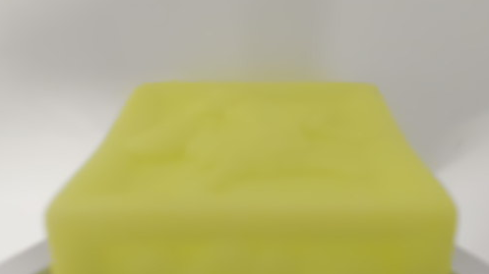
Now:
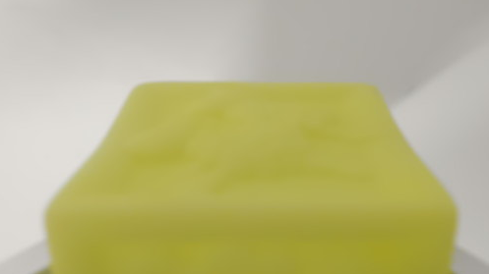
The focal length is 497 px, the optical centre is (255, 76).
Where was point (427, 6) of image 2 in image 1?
[486, 35]
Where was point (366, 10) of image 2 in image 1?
[403, 41]
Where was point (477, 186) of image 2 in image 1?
out of view
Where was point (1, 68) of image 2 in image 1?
out of view
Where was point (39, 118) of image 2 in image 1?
out of view
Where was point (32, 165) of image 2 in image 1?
out of view
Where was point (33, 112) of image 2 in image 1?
out of view
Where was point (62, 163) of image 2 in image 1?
out of view
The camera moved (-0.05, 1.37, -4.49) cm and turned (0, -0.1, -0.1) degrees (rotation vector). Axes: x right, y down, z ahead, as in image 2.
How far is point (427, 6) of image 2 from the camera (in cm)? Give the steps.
Match in image 1: (486, 35)
Lens distortion: small
Without the rotation = (486, 35) rotated by (0, 0.1, 0.1) degrees = (487, 35)
Disparity in x = 487 - 427 = 60 px
Pixels from centre = 487 - 255 = 232 px
Depth = (focal length * move right - pixels from centre * move ahead) / disparity = (497 * (-0.05) - 232 * (-4.49)) / 60 = (-24.85 - (-1041.68)) / 60 = 1016.83 / 60 = 16.9 cm
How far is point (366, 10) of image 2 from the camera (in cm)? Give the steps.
Match in image 1: (403, 41)
Lens distortion: small
Without the rotation = (403, 41) rotated by (0, 0.1, 0.1) degrees = (404, 41)
Disparity in x = 404 - 366 = 38 px
Pixels from centre = 404 - 255 = 149 px
Depth = (focal length * move right - pixels from centre * move ahead) / disparity = (497 * (-0.05) - 149 * (-4.49)) / 38 = (-24.85 - (-669.01)) / 38 = 644.16 / 38 = 17.0 cm
